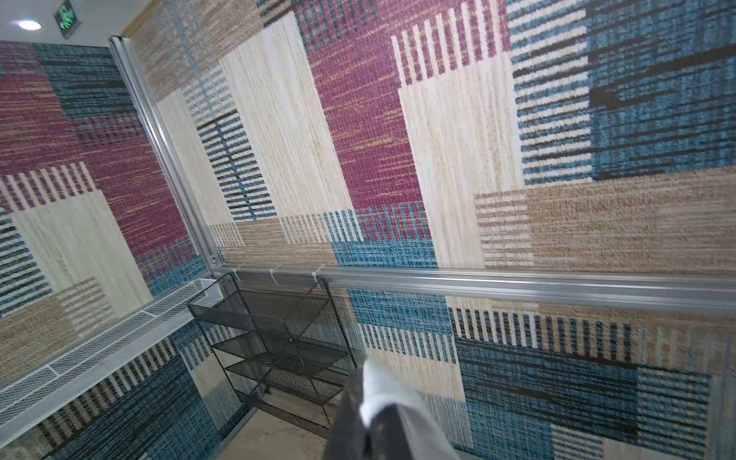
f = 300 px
### How much distance separates the camera from the spot at 404,118? Tell me briefly.
I'd say 41.8 cm.

### From the camera's viewpoint, is the spot at 674,243 closer in than the spot at 307,104? Answer yes or no.
Yes.

### Under 70 cm from the camera, the spot at 316,61? Answer yes or no.
Yes.

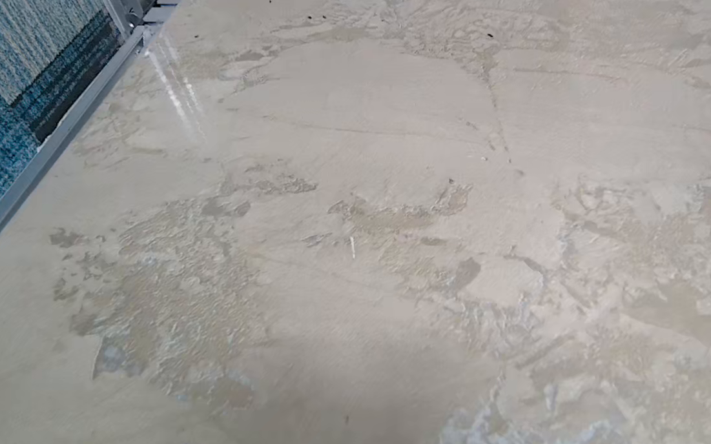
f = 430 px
### How much distance separates the camera from the spot at 72,38? Tell me briefly.
I'd say 39.2 cm.

### From the camera's viewpoint, is the spot at 385,68 closer in than the spot at 264,348? Answer yes or no.
No.

### Under 6 cm from the camera, the spot at 544,416? Answer yes or no.
No.

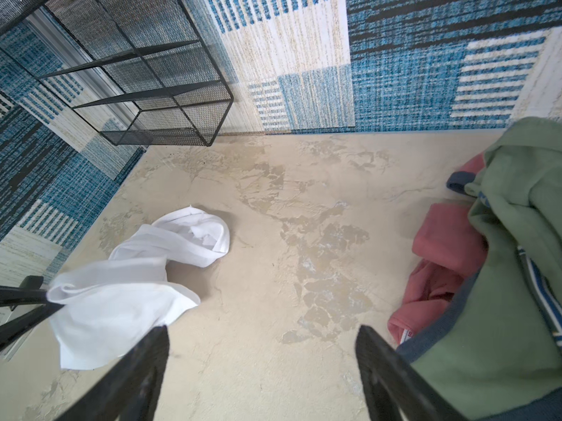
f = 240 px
### How much distance separates the camera from the spot at 96,267? Tell me briefly.
I'd say 26.5 cm.

### From the camera's viewpoint, is the spot at 488,87 closer in than the spot at 97,356? Answer yes or no.
No.

### Under 30 cm from the camera, the spot at 71,133? Answer yes or no.
No.

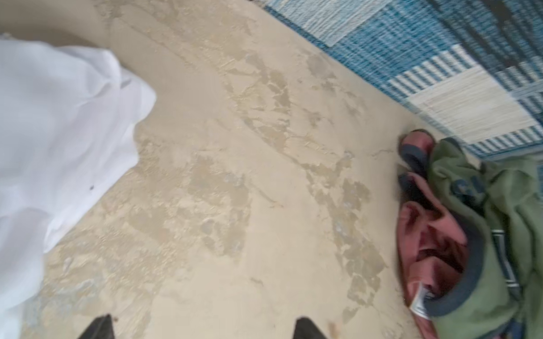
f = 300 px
### How much distance separates the camera from the spot at 520,180? Tell me briefly.
I'd say 44.9 cm.

### From the camera's viewpoint, is the spot at 173,70 closer in than the spot at 333,70? Answer yes or no.
Yes.

### Under 20 cm from the camera, the spot at 202,121? Answer yes or no.
No.

